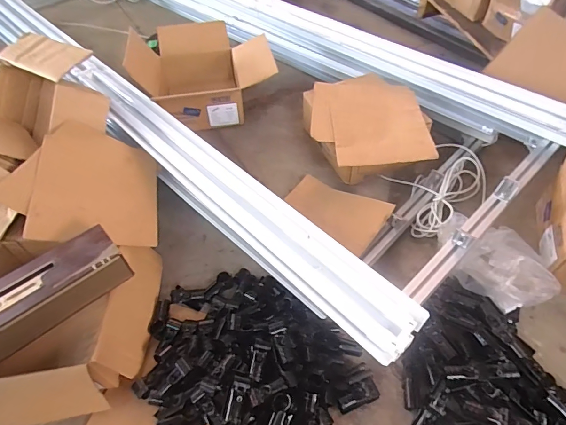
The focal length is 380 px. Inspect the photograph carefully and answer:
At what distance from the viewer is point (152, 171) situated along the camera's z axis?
3.201 feet

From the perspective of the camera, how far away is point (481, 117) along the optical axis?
1.125 m

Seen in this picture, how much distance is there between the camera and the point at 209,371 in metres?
0.731

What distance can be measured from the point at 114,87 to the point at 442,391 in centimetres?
124.8

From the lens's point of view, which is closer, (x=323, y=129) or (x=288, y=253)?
(x=288, y=253)

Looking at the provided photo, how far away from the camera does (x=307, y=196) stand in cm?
107.4

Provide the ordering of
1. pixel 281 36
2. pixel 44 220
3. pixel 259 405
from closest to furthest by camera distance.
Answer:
pixel 259 405
pixel 44 220
pixel 281 36

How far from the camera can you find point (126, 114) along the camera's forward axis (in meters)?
1.097

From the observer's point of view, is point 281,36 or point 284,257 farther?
point 281,36

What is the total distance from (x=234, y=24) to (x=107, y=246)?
1.414 metres

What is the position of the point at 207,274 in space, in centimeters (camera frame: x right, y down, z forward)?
(-18.9, 15.4, 93.4)

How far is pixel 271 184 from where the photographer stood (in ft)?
3.680

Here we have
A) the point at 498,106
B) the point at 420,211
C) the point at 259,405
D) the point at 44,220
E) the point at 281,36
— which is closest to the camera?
the point at 259,405

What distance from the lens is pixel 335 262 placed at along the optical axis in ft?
2.341

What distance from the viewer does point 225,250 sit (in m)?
0.978

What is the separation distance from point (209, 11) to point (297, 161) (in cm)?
118.6

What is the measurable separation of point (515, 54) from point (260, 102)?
882 mm

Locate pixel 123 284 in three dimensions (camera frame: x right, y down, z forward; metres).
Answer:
(-0.328, 0.148, 0.774)

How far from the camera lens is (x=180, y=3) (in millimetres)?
2207

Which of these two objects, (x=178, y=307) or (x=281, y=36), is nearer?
(x=178, y=307)

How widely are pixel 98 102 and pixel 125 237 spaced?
413 mm

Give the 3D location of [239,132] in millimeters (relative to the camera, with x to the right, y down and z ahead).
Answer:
(-155, -281, 1324)

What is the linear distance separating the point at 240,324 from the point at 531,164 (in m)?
0.817
